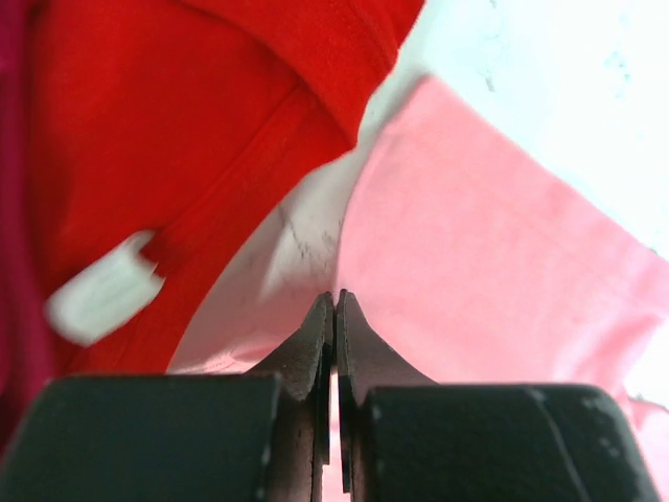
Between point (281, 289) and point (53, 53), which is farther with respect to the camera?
point (281, 289)

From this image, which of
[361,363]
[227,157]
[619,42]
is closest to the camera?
[361,363]

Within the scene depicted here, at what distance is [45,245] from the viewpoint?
91mm

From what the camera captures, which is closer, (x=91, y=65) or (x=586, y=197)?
(x=91, y=65)

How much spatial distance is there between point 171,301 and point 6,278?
0.04 meters

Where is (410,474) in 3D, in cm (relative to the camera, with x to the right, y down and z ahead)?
(0.5, 1.6, 2.9)

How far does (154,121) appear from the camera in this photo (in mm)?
96

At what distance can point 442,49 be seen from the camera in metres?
0.18

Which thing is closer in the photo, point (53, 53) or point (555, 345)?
point (53, 53)

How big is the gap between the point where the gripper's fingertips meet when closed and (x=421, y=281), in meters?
0.06

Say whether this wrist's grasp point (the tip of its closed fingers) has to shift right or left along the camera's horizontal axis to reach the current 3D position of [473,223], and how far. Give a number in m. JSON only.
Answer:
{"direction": "right", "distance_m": 0.064}

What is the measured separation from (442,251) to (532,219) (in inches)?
1.77

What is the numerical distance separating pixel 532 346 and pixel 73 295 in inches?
7.70

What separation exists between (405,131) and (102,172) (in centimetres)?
13.0

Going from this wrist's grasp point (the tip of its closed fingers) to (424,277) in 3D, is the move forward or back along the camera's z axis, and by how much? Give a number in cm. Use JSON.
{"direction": "forward", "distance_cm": 4.7}

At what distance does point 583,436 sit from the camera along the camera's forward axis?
1.21 inches

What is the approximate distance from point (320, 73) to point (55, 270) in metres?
0.08

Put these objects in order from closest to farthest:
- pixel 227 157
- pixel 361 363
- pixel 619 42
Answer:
pixel 361 363, pixel 227 157, pixel 619 42

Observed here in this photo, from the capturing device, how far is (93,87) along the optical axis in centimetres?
9.0

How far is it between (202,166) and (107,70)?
0.094ft

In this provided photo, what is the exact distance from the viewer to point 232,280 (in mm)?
202

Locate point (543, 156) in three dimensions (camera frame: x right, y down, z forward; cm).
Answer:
(9.4, -4.5, 18.9)

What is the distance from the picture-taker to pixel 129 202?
0.318 ft

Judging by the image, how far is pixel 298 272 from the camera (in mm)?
201

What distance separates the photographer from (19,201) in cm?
8.6

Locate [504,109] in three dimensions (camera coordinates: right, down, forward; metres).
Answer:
(0.074, -0.065, 0.184)

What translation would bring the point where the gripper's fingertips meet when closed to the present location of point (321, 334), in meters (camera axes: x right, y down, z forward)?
(-0.003, 0.002, -0.046)
